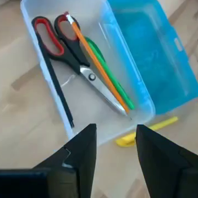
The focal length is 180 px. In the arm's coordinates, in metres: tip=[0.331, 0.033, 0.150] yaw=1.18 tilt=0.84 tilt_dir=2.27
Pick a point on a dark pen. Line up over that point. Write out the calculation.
Dark pen: at (55, 82)
Spot straight below the gripper: (57, 152)
Gap right in the picture ≈ -0.016 m
Gap up in the picture ≈ 0.086 m
Picture right, in the arm's axes = (cos(yaw), sin(yaw)) = (cos(1.18), sin(1.18)) = (0.381, 0.925)
Picture up, in the arm's axes = (-sin(yaw), cos(yaw)) = (-0.925, 0.381)
Move = gap right · picture right + gap up · picture up = -0.016 · (0.381, 0.925) + 0.086 · (-0.925, 0.381) = (-0.086, 0.018) m
Target = tip + move = (0.331, 0.033) + (-0.086, 0.018) = (0.245, 0.051) m
Length of the move = √((-0.086)² + 0.018²) = 0.088 m
Lined up before moving (within 0.02 m)? 0.088 ≥ 0.02, so no
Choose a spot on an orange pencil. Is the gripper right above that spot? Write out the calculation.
Orange pencil: at (98, 66)
Spot straight below the gripper: (57, 152)
Gap right in the picture ≈ 0.045 m
Gap up in the picture ≈ 0.128 m
Picture right, in the arm's axes = (cos(yaw), sin(yaw)) = (cos(1.18), sin(1.18)) = (0.381, 0.925)
Picture up, in the arm's axes = (-sin(yaw), cos(yaw)) = (-0.925, 0.381)
Move = gap right · picture right + gap up · picture up = 0.045 · (0.381, 0.925) + 0.128 · (-0.925, 0.381) = (-0.101, 0.090) m
Target = tip + move = (0.331, 0.033) + (-0.101, 0.090) = (0.230, 0.123) m
Length of the move = √((-0.101)² + 0.090²) = 0.135 m
Lined up (within 0.02 m)? 0.135 ≥ 0.02, so no
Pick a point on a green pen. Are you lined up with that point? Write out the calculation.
Green pen: at (112, 80)
Spot straight below the gripper: (57, 152)
Gap right in the picture ≈ 0.070 m
Gap up in the picture ≈ 0.110 m
Picture right, in the arm's axes = (cos(yaw), sin(yaw)) = (cos(1.18), sin(1.18)) = (0.381, 0.925)
Picture up, in the arm's axes = (-sin(yaw), cos(yaw)) = (-0.925, 0.381)
Move = gap right · picture right + gap up · picture up = 0.070 · (0.381, 0.925) + 0.110 · (-0.925, 0.381) = (-0.075, 0.107) m
Target = tip + move = (0.331, 0.033) + (-0.075, 0.107) = (0.256, 0.140) m
Length of the move = √((-0.075)² + 0.107²) = 0.131 m
Lined up (within 0.02 m)? 0.131 ≥ 0.02, so no
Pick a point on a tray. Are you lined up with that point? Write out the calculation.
Tray: at (88, 117)
Spot straight below the gripper: (57, 152)
Gap right in the picture ≈ 0.040 m
Gap up in the picture ≈ 0.050 m
Picture right, in the arm's axes = (cos(yaw), sin(yaw)) = (cos(1.18), sin(1.18)) = (0.381, 0.925)
Picture up, in the arm's axes = (-sin(yaw), cos(yaw)) = (-0.925, 0.381)
Move = gap right · picture right + gap up · picture up = 0.040 · (0.381, 0.925) + 0.050 · (-0.925, 0.381) = (-0.031, 0.056) m
Target = tip + move = (0.331, 0.033) + (-0.031, 0.056) = (0.300, 0.089) m
Length of the move = √((-0.031)² + 0.056²) = 0.064 m
Lined up (within 0.02 m)? 0.064 ≥ 0.02, so no
